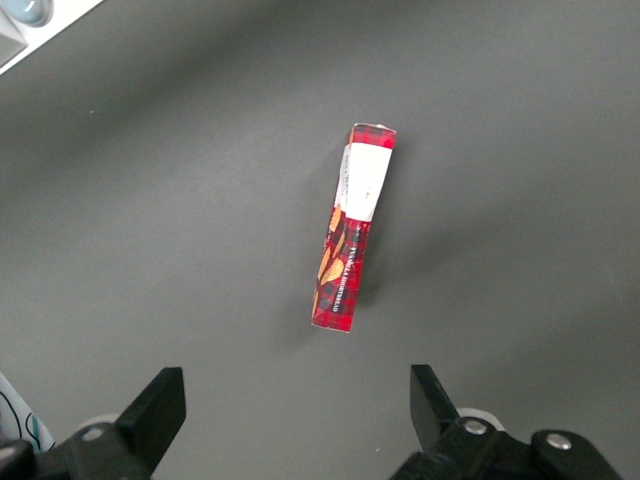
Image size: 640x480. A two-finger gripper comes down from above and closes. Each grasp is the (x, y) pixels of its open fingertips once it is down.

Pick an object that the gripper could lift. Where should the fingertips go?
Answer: [[328, 217], [382, 234]]

